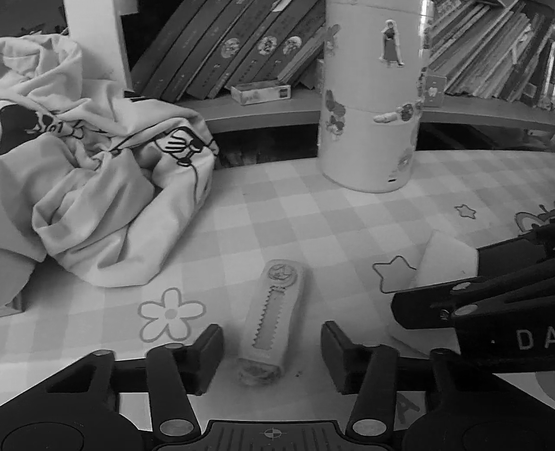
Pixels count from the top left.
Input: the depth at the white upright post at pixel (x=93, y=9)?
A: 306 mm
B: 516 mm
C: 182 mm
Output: C: 182 mm
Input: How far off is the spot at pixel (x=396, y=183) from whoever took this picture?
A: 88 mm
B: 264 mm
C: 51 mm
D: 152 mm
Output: B: 264 mm
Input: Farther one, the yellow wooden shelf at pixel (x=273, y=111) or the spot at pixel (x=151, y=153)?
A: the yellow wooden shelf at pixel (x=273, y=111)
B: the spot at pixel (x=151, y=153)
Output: A: the yellow wooden shelf at pixel (x=273, y=111)
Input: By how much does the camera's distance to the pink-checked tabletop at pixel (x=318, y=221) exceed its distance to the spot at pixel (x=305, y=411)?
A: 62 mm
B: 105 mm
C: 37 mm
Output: B: 105 mm
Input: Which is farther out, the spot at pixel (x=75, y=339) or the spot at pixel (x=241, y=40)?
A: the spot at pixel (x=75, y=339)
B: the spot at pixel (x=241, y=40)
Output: B: the spot at pixel (x=241, y=40)
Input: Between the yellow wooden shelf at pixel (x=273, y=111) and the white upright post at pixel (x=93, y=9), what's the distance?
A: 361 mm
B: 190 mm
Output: B: 190 mm
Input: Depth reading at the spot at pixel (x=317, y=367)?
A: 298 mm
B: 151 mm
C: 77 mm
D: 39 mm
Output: B: 151 mm
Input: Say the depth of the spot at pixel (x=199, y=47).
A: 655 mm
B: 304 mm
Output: B: 304 mm
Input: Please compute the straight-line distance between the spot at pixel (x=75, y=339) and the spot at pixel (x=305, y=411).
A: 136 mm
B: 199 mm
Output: A: 136 mm
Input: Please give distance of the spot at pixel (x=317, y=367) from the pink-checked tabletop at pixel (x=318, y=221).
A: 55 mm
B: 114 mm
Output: B: 114 mm
